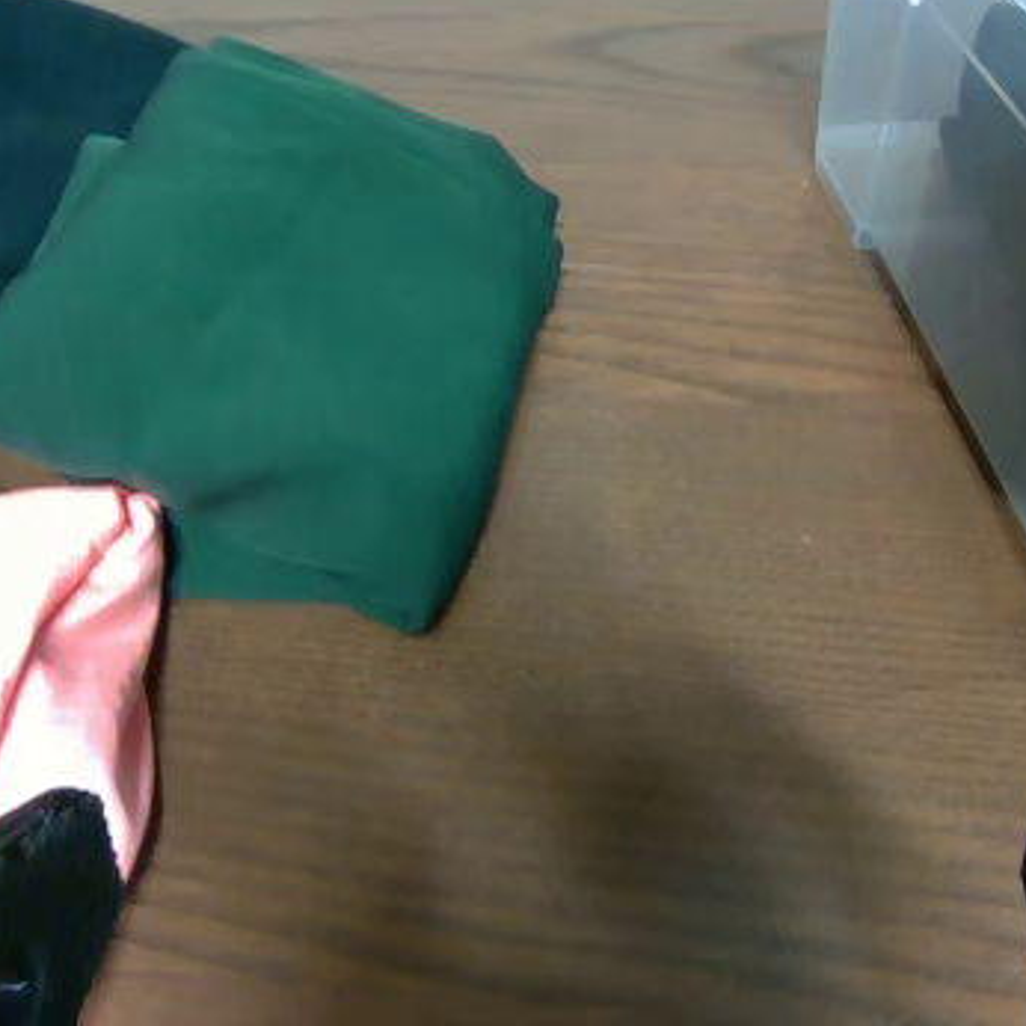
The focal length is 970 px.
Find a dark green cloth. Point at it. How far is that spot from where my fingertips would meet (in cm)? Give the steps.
Where the fingertips would meet: at (537, 835), depth ~ 9.5 cm
Dark green cloth: at (253, 345), depth ~ 23.8 cm
Ahead = object depth - fingertip depth = 23.8 - 9.5 = 14.3 cm
Right of the fingertips ~ -7.2 cm
Down from the fingertips ~ -7.1 cm
Straight-line distance = sqrt(ahead**2 + right**2 + down**2) = sqrt(14.3**2 + (-7.2)**2 + (-7.1)**2) = 17.5 cm
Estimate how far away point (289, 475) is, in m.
0.238
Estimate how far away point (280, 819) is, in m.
0.223
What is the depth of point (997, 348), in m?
0.263
